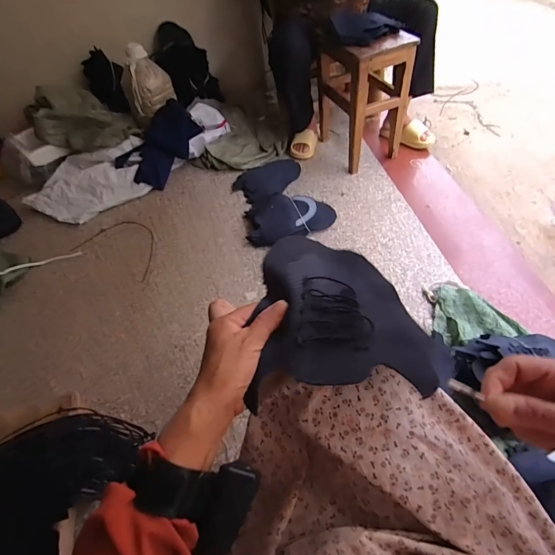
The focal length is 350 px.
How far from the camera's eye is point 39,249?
1340mm

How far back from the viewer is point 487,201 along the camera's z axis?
128.1cm

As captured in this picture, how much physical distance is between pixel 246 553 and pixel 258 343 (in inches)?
9.00

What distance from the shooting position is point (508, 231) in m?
1.17

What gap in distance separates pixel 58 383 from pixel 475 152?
5.703ft

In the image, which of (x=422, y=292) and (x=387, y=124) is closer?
(x=422, y=292)

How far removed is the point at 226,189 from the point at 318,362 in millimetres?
1244

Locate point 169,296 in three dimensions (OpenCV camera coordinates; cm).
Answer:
(-34.5, 6.2, 113.4)

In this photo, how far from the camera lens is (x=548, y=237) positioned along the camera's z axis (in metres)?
1.16

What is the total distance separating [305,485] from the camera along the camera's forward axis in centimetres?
36.6

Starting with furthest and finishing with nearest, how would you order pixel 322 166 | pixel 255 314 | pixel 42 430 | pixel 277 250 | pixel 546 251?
pixel 322 166 > pixel 546 251 > pixel 42 430 > pixel 277 250 > pixel 255 314

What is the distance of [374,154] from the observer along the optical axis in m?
1.49

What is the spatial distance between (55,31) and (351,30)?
5.141 ft

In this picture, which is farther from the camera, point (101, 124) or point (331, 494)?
point (101, 124)

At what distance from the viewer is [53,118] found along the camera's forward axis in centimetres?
150.7

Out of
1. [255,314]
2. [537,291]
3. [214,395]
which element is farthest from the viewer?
[537,291]

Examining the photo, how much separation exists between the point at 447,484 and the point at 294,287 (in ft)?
0.75

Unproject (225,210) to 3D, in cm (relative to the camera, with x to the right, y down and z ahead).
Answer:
(-19.8, -25.5, 137.8)

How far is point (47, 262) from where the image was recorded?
4.153 ft

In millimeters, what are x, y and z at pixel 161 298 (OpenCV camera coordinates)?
(-370, 70, 1132)

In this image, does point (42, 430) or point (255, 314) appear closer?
point (255, 314)

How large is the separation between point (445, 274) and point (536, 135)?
3.503 ft

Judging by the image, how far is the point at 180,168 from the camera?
1.57 meters
